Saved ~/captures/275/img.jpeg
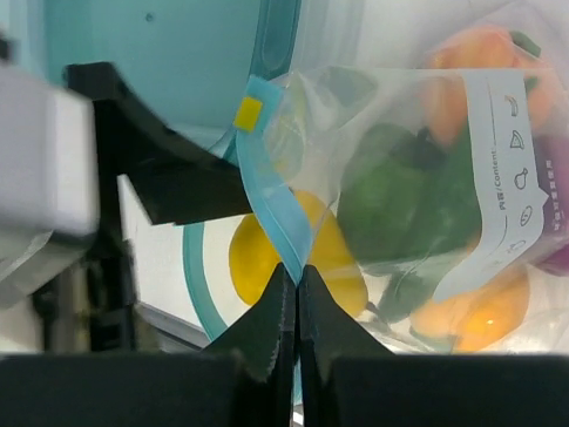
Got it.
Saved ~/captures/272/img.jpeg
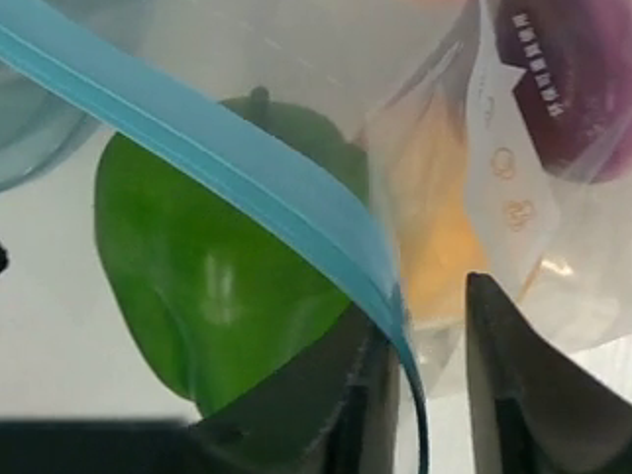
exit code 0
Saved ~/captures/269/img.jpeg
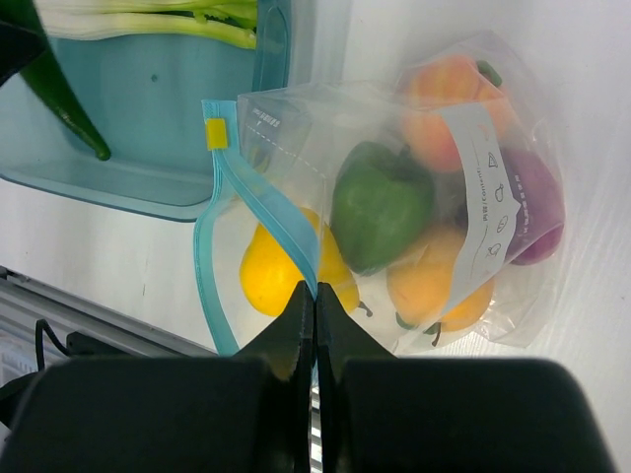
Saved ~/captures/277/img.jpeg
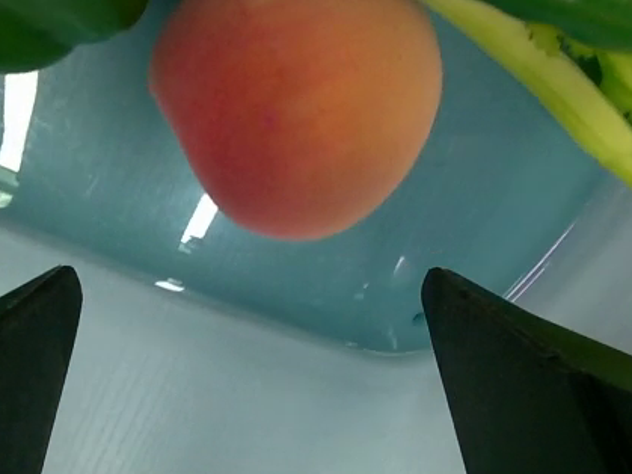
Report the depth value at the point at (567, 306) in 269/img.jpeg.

About 11.8 inches.

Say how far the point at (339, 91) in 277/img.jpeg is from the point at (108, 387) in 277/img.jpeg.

About 7.0 inches.

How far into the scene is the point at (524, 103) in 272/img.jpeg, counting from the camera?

About 10.8 inches.

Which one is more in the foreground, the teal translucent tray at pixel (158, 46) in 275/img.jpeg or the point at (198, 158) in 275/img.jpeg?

The point at (198, 158) in 275/img.jpeg.

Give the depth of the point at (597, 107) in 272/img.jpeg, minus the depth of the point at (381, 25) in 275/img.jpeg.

-2.2 inches.

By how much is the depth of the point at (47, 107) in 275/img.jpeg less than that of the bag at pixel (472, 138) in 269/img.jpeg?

4.6 inches.

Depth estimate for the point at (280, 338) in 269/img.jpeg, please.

About 3.6 inches.

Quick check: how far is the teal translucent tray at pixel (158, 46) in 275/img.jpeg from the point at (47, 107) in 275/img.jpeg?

About 14.1 inches.

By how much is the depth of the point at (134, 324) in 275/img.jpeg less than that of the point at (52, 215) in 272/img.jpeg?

8.8 inches.

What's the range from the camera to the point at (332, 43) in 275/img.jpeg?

About 13.8 inches.

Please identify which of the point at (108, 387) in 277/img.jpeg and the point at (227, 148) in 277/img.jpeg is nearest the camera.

The point at (227, 148) in 277/img.jpeg.

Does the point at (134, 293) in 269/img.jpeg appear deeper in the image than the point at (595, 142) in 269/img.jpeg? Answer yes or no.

Yes.

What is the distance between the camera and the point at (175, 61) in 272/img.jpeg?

About 13.8 inches.

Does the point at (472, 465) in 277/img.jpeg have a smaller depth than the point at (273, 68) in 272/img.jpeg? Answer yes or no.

Yes.

